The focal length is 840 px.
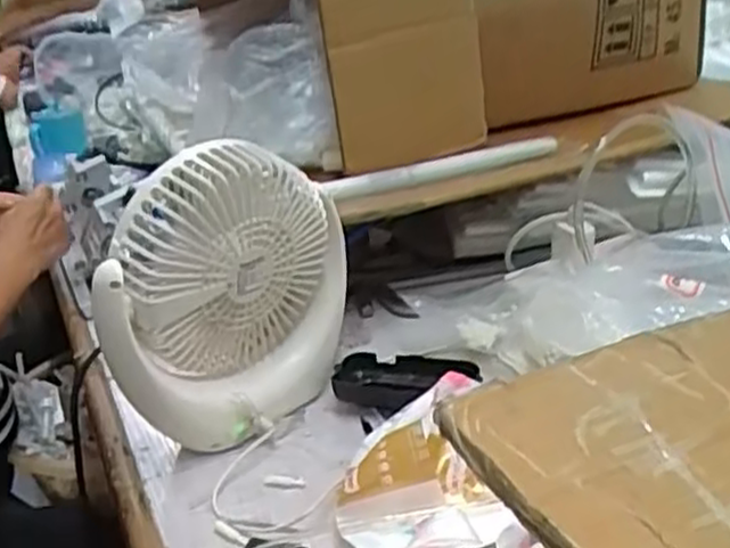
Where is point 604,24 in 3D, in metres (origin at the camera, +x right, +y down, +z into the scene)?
(0.249, -0.260, 0.873)

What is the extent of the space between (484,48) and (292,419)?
1.401 feet

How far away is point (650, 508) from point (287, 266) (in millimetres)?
370

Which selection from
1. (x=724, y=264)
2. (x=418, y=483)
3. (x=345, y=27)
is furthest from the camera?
(x=345, y=27)

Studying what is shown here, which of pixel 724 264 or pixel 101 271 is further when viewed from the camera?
pixel 724 264

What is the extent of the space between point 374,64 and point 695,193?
328mm

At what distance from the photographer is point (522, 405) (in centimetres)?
38.4

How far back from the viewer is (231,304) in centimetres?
60.4

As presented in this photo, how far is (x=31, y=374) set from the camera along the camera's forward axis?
43.03 inches

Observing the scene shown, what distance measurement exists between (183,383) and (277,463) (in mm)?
89

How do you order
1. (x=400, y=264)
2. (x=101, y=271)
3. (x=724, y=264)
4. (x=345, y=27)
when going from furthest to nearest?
(x=400, y=264)
(x=345, y=27)
(x=724, y=264)
(x=101, y=271)

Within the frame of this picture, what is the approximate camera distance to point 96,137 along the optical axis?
5.055 ft

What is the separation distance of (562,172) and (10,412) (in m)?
0.676

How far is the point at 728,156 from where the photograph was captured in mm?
742

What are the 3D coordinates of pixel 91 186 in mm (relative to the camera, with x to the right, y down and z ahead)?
(-332, -106, 1019)

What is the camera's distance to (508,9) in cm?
84.5

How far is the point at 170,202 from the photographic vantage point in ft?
1.801

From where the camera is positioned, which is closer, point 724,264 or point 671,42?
point 724,264

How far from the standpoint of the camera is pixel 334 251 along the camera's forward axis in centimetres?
66.0

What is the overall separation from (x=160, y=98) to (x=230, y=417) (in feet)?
2.282

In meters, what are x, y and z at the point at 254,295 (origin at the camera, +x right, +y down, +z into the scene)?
(-0.081, 0.016, 0.614)

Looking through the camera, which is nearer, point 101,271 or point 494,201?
point 101,271

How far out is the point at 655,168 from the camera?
82.7cm
